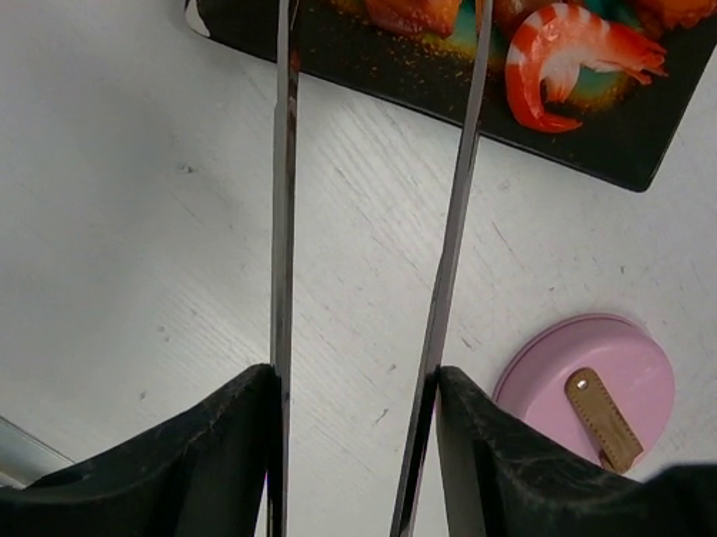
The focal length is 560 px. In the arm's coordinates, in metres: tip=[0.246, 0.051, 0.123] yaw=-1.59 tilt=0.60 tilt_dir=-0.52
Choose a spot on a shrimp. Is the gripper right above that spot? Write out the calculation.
Shrimp: pixel (560, 37)
Spot straight below the gripper: (285, 263)
Gap right in the image ≈ 0.101 m
Gap up in the image ≈ 0.091 m
Image right, in the arm's axes = (cos(yaw), sin(yaw)) = (cos(-1.59), sin(-1.59)) = (-0.019, -1.000)
Image up, in the arm's axes = (-sin(yaw), cos(yaw)) = (1.000, -0.019)
Move = gap right × image right + gap up × image up = 0.101 × (-0.019, -1.000) + 0.091 × (1.000, -0.019) = (0.089, -0.103) m
Target = tip + move = (0.246, 0.051) + (0.089, -0.103) = (0.335, -0.052) m
Distance to move = √(0.089² + (-0.103)²) = 0.136 m
Lined up (within 0.02 m)? 0.136 ≥ 0.02, so no
